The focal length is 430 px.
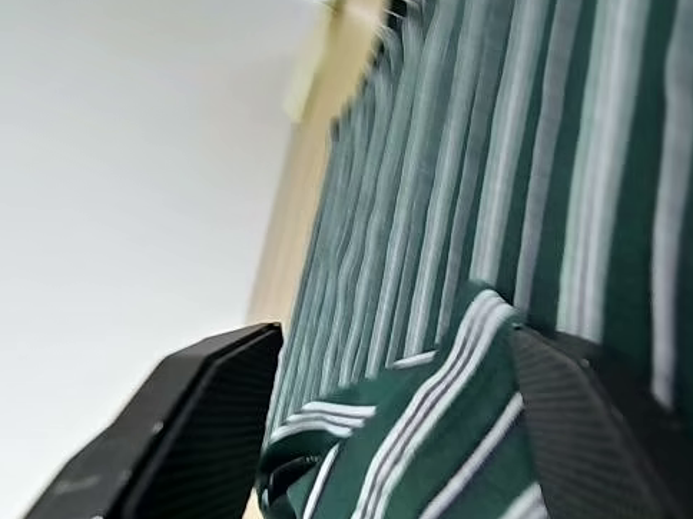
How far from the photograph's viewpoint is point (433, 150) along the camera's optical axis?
0.213m

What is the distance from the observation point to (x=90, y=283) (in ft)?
2.185

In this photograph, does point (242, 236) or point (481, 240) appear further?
point (242, 236)

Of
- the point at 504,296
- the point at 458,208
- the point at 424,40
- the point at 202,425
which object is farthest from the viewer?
the point at 424,40

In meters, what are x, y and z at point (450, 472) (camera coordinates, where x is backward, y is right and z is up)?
(-0.117, 0.029, -0.060)

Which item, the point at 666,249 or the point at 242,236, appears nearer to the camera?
the point at 666,249

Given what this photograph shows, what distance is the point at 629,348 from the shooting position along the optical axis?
0.090 m

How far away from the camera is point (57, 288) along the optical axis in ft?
2.133

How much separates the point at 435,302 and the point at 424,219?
0.160 feet

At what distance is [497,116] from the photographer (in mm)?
162

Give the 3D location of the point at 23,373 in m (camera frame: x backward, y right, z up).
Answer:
(-0.609, -0.426, -0.153)

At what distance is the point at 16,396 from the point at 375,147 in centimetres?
59.8

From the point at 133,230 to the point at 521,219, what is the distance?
68.7cm

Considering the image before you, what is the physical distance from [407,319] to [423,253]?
3.0 cm

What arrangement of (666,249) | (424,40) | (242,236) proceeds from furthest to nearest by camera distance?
(242,236) > (424,40) > (666,249)

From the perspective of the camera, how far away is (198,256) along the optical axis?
725 mm

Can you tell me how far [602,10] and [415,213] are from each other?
10.8 cm

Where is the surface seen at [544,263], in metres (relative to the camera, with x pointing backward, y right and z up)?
(-0.118, 0.056, -0.001)

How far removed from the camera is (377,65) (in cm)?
35.6

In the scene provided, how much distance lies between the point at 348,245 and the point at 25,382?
1.813 feet

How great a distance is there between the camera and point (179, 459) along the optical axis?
6.1 centimetres

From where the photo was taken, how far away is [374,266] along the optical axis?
0.245m

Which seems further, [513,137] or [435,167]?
[435,167]
